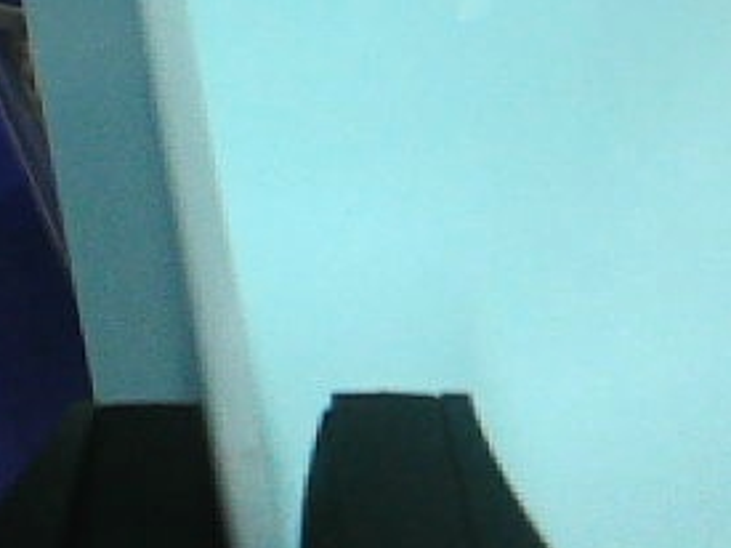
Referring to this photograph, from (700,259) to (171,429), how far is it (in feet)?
0.479

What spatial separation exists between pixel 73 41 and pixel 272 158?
5.7 centimetres

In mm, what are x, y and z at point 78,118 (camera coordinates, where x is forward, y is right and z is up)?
(159, -35, 19)

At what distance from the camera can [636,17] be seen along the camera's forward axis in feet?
0.766

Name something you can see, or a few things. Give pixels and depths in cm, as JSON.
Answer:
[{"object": "pale sky-blue bin", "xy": [620, 192], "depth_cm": 22.8}, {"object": "held bin", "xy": [540, 166], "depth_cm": 22.3}]

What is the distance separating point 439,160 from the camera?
0.714 ft

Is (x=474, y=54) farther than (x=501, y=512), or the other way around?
(x=474, y=54)

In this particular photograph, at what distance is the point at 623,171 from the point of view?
0.750 feet

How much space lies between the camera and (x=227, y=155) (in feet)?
0.660

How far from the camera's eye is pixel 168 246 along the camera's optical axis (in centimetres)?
12.1

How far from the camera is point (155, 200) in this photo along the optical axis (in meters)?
0.126

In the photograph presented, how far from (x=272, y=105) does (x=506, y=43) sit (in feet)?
0.143

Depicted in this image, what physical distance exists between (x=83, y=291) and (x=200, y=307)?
0.213ft

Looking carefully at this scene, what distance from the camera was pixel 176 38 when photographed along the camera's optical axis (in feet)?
0.386

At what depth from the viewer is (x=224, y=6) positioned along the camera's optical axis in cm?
20.7

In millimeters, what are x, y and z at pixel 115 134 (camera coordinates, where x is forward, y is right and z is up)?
(139, -27, 15)

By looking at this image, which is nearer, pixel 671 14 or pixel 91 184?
pixel 91 184
